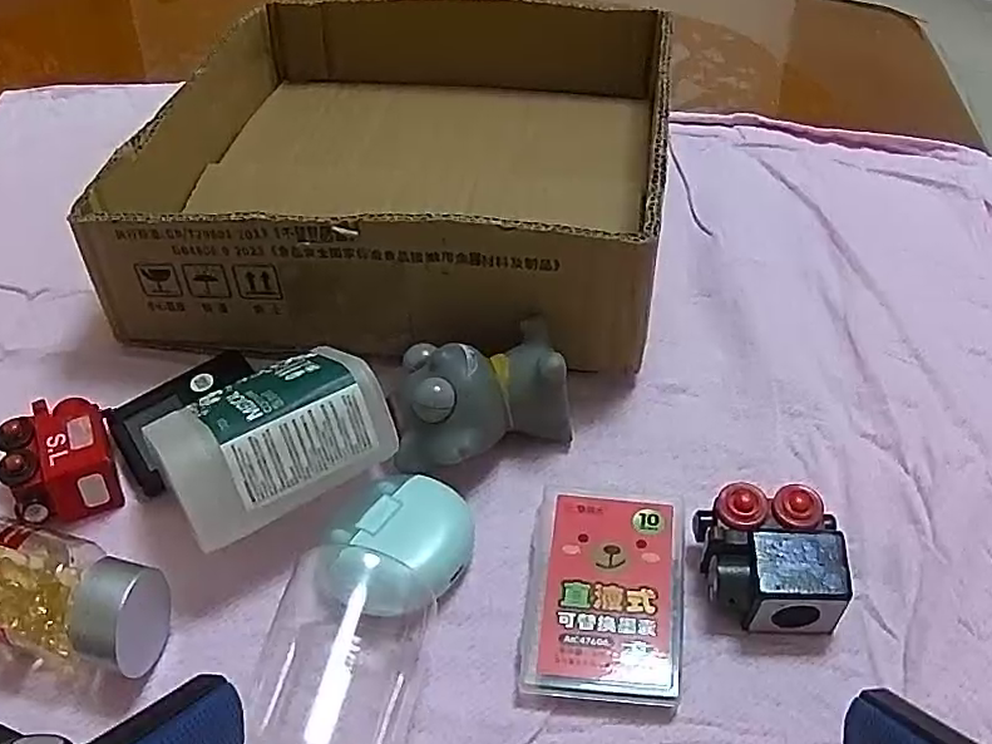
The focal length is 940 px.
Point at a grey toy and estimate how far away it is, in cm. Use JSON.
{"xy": [463, 398], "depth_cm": 35.0}
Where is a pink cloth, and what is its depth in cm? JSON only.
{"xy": [874, 330], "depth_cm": 43.0}
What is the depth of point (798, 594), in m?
0.31
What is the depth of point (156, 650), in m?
0.31
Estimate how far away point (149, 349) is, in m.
0.41
